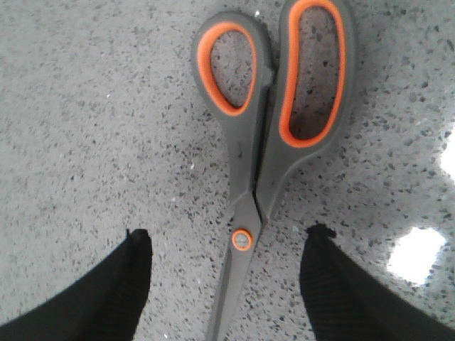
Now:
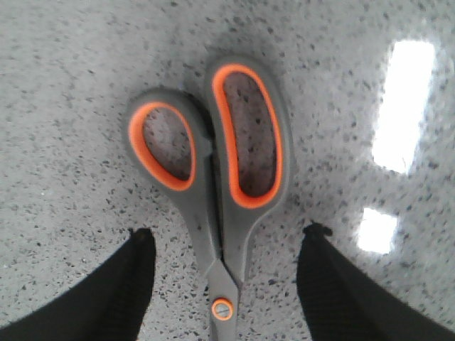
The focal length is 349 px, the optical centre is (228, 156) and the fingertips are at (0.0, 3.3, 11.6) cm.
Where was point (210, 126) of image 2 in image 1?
[276, 58]
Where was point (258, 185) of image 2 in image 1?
[307, 129]
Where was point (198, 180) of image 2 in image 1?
[251, 108]
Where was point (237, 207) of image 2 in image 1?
[282, 142]
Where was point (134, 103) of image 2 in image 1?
[209, 21]
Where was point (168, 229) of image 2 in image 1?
[211, 154]
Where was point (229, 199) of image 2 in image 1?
[276, 132]
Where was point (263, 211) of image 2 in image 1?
[305, 153]
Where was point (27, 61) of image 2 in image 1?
out of view
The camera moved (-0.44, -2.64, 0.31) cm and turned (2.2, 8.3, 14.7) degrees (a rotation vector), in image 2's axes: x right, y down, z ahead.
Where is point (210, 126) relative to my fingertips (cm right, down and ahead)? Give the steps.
Same point in image 1: (276, 58)
Lens distortion: small
With the camera's turn undone = (276, 58) rotated by (-2.2, -8.3, -14.7) degrees = (201, 70)
Shift in y = 70 - 126 = -56 px
Pixels from centre = 70 - 156 = -86 px
Depth = (focal length × move down - pixels from centre × move ahead) / shift = (349 × (-2.64) - (-86) × 0.31) / (-56) = (-921.36 - (-26.66)) / (-56) = -894.7 / (-56) = 16.0 cm
Right of the camera = (x - centre x) × depth / focal length = (210 - 228) × 16.0 / 349 = -0.8 cm
Down from the camera = (y - centre y) × depth / focal length = (126 - 156) × 16.0 / 349 = -1.4 cm
From the fingertips = (right, down, depth) - fingertips = (-0.8, -1.4, 16.0) - (0.0, 3.3, 11.6) = (-0.8, -4.7, 4.4) cm
Between the fingers? no
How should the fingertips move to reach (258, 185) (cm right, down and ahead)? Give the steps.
Same point in image 1: (307, 129)
Lens distortion: small
With the camera's turn undone = (307, 129) rotated by (-2.2, -8.3, -14.7) degrees = (248, 130)
Shift in y = 130 - 185 = -55 px
Pixels from centre = 130 - 156 = -26 px
Depth = (focal length × move down - pixels from centre × move ahead) / shift = (349 × (-2.64) - (-26) × 0.31) / (-55) = (-921.36 - (-8.06)) / (-55) = -913.3 / (-55) = 16.6 cm
Right of the camera = (x - centre x) × depth / focal length = (258 - 228) × 16.6 / 349 = 1.4 cm
Down from the camera = (y - centre y) × depth / focal length = (185 - 156) × 16.6 / 349 = 1.4 cm
From the fingertips = (right, down, depth) - fingertips = (1.4, 1.4, 16.6) - (0.0, 3.3, 11.6) = (1.4, -1.9, 5.0) cm
Between the fingers? no
